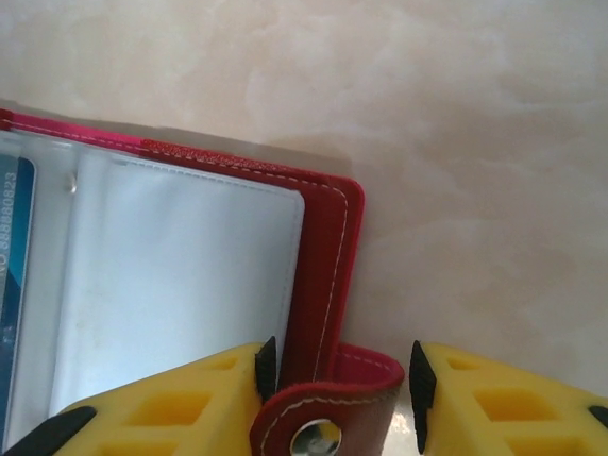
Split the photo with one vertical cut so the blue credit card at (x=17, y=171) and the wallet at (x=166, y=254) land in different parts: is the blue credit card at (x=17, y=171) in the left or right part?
Left

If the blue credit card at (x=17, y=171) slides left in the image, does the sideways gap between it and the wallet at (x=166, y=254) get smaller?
No

